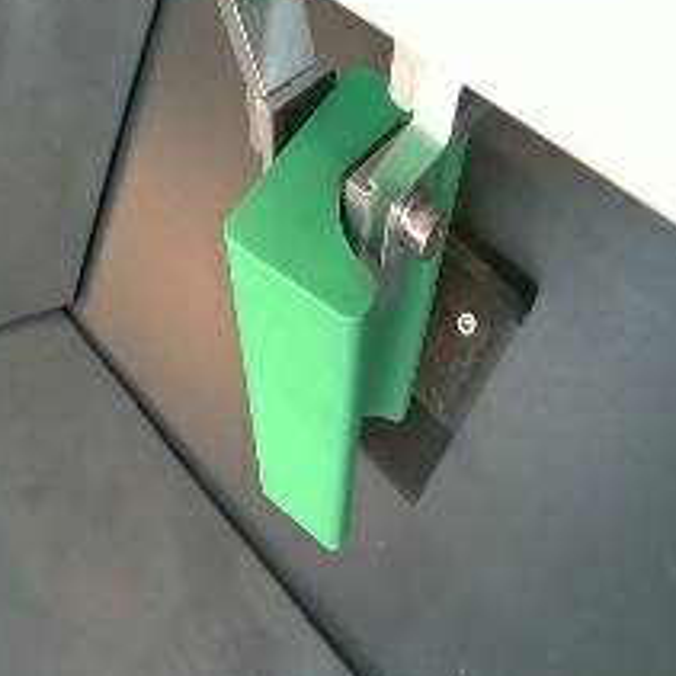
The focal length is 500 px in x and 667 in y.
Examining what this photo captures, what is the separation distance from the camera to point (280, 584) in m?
0.356

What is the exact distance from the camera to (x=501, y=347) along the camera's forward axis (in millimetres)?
278

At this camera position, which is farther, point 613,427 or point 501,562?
point 501,562

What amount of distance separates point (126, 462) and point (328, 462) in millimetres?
282

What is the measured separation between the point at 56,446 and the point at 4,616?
9.6 cm

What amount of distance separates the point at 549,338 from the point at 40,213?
36.6 centimetres

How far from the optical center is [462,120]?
4.19 inches

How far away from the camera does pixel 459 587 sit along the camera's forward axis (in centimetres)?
31.1

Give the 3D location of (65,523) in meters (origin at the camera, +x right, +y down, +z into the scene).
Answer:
(-0.204, 0.105, 0.357)

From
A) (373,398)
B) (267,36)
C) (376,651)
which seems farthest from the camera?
(376,651)

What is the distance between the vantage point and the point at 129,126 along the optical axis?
1.216 feet

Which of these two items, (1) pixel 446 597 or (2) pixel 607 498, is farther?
(1) pixel 446 597

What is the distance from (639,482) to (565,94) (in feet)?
0.815

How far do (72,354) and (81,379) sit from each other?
0.069 ft

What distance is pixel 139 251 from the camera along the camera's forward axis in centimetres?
38.2

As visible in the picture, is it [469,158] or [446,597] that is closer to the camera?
[469,158]

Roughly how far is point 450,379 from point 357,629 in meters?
0.154

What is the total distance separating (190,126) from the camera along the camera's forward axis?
0.349m

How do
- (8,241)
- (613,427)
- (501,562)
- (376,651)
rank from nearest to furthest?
(613,427), (501,562), (376,651), (8,241)

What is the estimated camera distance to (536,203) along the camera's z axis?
27.0cm

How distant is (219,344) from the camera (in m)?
0.362

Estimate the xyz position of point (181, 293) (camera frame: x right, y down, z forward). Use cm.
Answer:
(-11.8, -2.5, 37.0)

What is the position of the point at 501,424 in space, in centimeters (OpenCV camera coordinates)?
(9.3, 3.7, 29.0)
